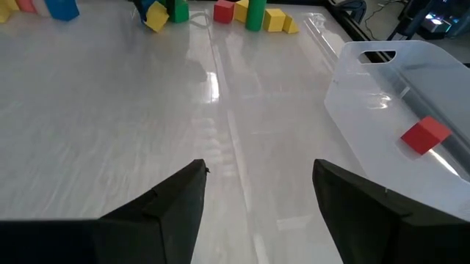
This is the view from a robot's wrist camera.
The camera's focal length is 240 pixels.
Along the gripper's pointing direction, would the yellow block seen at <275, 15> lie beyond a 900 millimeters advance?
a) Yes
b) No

b

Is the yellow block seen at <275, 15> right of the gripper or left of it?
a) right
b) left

a

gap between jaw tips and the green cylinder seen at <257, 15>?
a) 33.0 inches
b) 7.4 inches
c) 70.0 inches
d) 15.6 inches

d

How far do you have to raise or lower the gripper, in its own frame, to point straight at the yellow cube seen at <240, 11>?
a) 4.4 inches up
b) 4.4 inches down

a

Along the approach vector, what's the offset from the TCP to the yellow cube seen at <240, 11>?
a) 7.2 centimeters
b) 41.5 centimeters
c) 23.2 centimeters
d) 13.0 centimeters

b

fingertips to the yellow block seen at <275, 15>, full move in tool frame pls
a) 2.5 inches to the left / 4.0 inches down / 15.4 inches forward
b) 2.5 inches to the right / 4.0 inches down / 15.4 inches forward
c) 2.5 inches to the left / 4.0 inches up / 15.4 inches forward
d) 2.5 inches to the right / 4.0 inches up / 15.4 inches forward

d

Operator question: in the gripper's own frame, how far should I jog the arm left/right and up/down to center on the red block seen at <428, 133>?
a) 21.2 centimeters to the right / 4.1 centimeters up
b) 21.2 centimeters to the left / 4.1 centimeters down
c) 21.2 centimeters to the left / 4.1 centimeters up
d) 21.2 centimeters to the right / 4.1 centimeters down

d

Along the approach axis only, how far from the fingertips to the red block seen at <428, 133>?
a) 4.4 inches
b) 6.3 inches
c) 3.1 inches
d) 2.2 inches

b

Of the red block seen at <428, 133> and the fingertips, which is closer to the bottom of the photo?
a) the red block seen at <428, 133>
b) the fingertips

b

